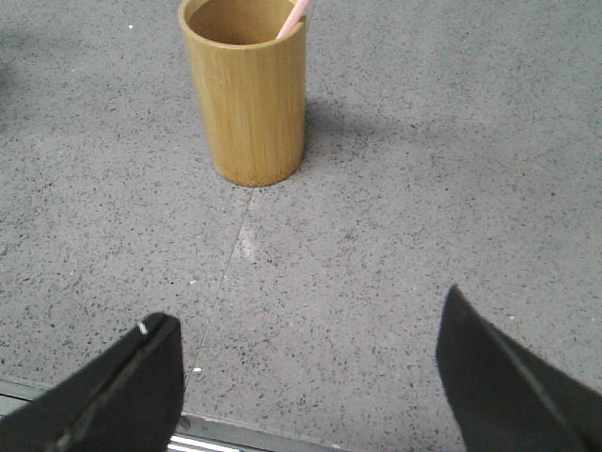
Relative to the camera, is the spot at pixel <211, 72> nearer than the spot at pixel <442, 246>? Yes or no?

yes

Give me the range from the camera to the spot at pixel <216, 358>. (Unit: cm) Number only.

29.8

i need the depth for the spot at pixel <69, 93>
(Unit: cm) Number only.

45.0

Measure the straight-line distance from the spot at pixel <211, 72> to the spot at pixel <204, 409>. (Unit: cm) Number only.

20.7

